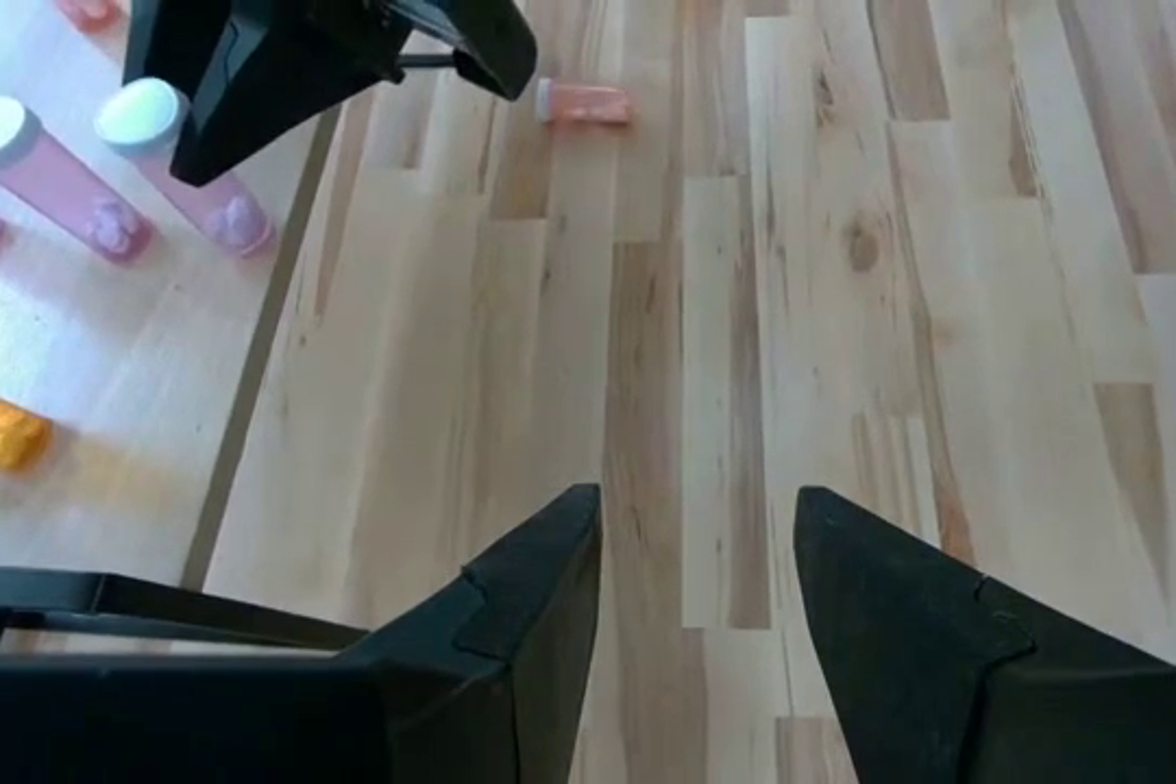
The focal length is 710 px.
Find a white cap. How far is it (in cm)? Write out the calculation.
Location: (142, 112)
Edge pixels: (112, 149), (173, 87)
Apparent size = sqrt((173 - 112)**2 + (149 - 87)**2) = 87 px
Actual size ~ 2.8 cm
Depth = focal length * actual size / apparent size = 710 * 2.8 / 87 = 22.9 cm
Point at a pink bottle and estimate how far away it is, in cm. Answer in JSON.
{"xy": [1, 140], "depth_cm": 22.4}
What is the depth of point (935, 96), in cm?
46.6
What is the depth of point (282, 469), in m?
0.40
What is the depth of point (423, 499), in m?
0.38
